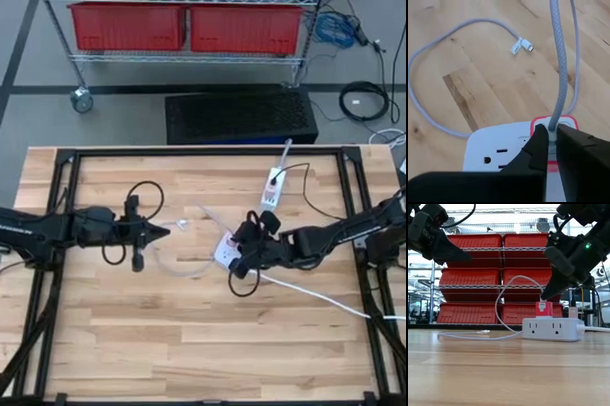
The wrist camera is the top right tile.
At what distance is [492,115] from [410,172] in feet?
0.243

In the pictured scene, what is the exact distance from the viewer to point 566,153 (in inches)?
2.83

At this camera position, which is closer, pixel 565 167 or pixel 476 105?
pixel 565 167

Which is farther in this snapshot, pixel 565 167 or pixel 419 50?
pixel 419 50

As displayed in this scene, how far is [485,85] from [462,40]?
6.2 centimetres

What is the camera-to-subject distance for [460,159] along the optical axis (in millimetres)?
146

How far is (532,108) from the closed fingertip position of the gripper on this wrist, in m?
0.058

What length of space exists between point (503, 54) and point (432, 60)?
0.071 m

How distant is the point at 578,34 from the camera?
0.198 metres

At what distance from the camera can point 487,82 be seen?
0.177 meters

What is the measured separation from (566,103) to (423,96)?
0.428 feet

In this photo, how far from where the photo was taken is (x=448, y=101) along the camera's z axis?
0.169 metres

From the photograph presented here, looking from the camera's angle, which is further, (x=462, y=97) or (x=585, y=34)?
(x=585, y=34)

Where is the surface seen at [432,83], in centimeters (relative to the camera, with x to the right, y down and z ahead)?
(-7.0, -1.7, 17.8)

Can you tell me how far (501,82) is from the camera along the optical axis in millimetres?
176

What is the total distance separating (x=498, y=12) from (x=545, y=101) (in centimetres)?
12.5

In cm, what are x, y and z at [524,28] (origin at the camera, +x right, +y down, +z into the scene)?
(1.8, -8.3, 20.6)

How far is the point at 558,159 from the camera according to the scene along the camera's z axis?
81 millimetres

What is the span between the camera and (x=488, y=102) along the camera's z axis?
16.7 cm

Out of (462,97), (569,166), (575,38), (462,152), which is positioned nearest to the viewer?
(569,166)

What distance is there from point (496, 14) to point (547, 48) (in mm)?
74

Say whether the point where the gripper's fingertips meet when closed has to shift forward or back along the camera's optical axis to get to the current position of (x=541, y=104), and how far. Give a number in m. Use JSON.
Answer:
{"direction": "forward", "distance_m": 0.058}

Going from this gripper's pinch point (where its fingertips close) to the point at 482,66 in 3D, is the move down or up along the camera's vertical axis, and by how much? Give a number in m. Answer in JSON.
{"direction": "up", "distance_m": 0.054}

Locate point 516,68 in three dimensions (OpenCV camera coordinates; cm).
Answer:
(0.8, -3.3, 18.3)

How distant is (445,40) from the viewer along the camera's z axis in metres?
0.199

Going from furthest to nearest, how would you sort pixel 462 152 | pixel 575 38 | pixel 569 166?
pixel 575 38
pixel 462 152
pixel 569 166

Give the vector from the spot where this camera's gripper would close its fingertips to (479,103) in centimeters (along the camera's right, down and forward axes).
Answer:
(-4.8, -1.7, 6.0)
